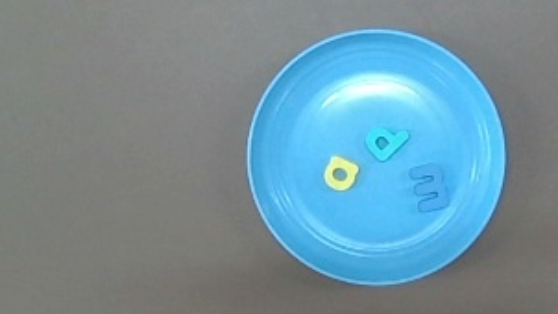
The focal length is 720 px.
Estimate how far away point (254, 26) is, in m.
0.567
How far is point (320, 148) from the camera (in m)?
0.567
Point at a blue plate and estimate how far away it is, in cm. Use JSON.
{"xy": [383, 102], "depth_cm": 56.3}
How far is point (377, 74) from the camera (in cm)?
56.0
